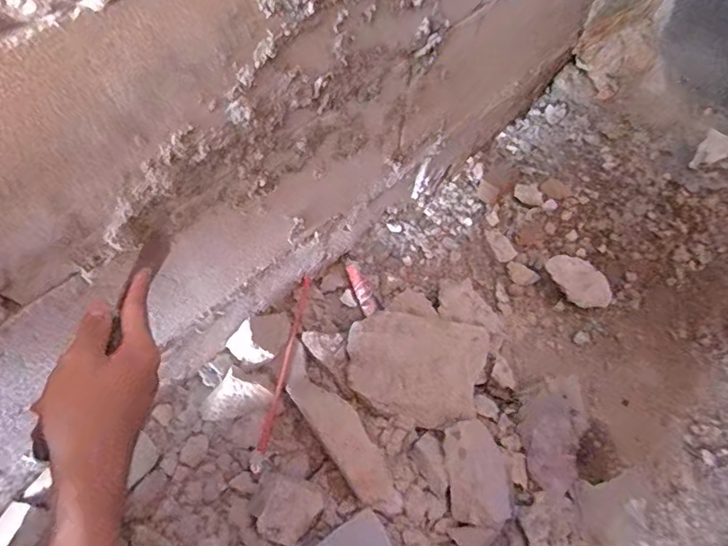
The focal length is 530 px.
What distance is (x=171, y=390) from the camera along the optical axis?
72.2 cm

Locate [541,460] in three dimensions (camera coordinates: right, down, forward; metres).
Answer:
(0.233, 0.246, 0.697)

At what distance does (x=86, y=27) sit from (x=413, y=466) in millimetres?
602

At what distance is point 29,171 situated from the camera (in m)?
0.354

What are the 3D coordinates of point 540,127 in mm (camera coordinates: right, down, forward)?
(344, -284, 1033)

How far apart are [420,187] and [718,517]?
646 mm

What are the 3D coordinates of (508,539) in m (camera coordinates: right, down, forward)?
(0.178, 0.329, 0.655)

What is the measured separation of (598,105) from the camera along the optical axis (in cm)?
103.6

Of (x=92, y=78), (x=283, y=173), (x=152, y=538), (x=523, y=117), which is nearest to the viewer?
(x=92, y=78)

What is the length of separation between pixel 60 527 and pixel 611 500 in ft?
2.200

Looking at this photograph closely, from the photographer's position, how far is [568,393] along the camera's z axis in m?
0.764

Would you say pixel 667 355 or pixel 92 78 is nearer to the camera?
pixel 92 78

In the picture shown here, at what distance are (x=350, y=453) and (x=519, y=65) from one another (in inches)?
24.77

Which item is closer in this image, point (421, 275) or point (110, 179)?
point (110, 179)

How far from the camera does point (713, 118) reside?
1.027 metres

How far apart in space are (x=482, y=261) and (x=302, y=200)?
1.264 feet

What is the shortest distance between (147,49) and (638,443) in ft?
2.601

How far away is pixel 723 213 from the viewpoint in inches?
37.61

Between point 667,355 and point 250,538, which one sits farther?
point 667,355

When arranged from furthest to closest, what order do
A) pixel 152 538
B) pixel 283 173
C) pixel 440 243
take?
pixel 440 243 > pixel 152 538 > pixel 283 173

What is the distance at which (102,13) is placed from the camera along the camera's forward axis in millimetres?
320

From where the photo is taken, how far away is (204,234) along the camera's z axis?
0.539m

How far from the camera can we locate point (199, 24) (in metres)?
0.373
